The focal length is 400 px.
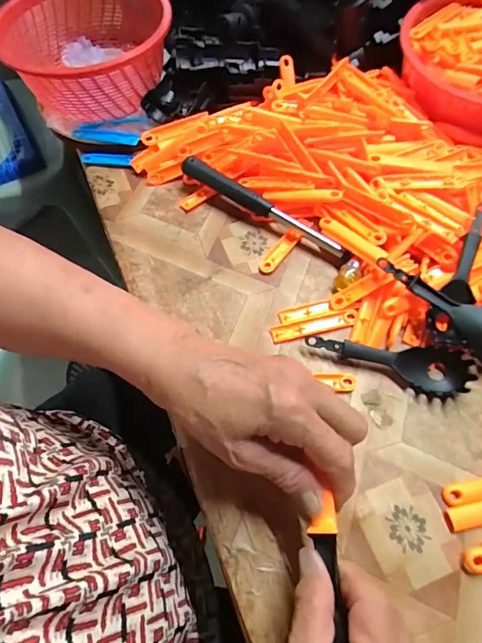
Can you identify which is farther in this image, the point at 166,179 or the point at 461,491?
the point at 166,179

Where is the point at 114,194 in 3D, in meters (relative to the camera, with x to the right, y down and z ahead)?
(-0.133, -0.132, 0.425)

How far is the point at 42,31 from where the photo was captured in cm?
47.4

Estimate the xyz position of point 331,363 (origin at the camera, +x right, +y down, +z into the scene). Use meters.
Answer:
(0.074, 0.035, 0.333)

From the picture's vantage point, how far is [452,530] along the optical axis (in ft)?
0.887

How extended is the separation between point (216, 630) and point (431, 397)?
264mm

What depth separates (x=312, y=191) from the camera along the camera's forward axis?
390mm

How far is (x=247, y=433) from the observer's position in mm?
226

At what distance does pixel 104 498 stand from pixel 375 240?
0.984 feet

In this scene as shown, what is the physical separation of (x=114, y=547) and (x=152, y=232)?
274 millimetres

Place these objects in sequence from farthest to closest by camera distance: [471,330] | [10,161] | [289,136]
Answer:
[10,161]
[289,136]
[471,330]

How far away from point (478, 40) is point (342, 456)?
0.449 metres

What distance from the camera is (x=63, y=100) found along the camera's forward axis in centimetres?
42.3

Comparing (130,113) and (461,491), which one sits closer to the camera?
(461,491)

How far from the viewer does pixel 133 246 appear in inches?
15.28

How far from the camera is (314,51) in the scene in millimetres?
470

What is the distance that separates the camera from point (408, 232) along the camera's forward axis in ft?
1.163

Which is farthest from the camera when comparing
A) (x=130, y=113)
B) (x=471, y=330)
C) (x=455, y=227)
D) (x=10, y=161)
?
(x=10, y=161)

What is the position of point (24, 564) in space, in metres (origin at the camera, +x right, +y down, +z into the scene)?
(-0.102, 0.114, 0.185)

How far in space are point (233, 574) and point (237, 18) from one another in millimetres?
527

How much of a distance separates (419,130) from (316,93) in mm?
109

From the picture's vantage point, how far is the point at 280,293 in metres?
0.366

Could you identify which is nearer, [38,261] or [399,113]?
[38,261]
